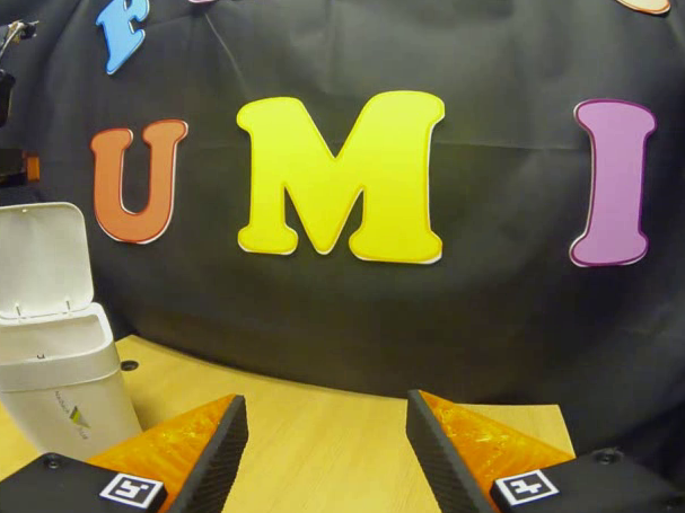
(1) Depth to the surface at (112, 155), please.
Solution: Looks like 25.4 inches.
(2) The surface at (50, 130) and the surface at (590, 350): which one is nearer to the camera?
Solution: The surface at (590, 350) is nearer.
(3) Estimate the distance between the camera and the surface at (447, 34).
Solution: That's 18.4 inches.
(4) Checking: how far is the surface at (486, 312) from my camera right now?
Solution: About 21.7 inches.
